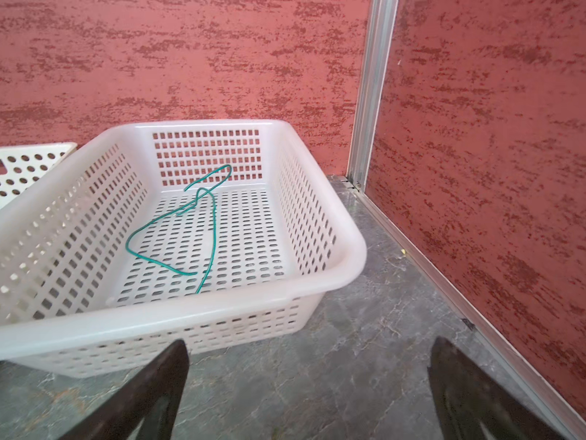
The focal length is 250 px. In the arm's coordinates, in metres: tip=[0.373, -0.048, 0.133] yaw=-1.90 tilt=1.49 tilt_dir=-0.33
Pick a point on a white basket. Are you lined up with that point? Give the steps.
White basket: pixel (44, 259)
Where the gripper would land if lowered vertically: below the picture
Error right in the picture ≈ -0.209 m
Error up in the picture ≈ 0.093 m
Picture right, in the arm's axes = (cos(yaw), sin(yaw)) = (cos(-1.90), sin(-1.90)) = (-0.323, -0.946)
Picture up, in the arm's axes = (-sin(yaw), cos(yaw)) = (0.946, -0.323)
Move = error right · picture right + error up · picture up = -0.209 · (-0.323, -0.946) + 0.093 · (0.946, -0.323) = (0.155, 0.168) m
New position = tip + move = (0.373, -0.048) + (0.155, 0.168) = (0.528, 0.120) m
Distance to move = √(0.155² + 0.168²) = 0.229 m
Lined up (within 0.02 m)? 0.229 ≥ 0.02, so no
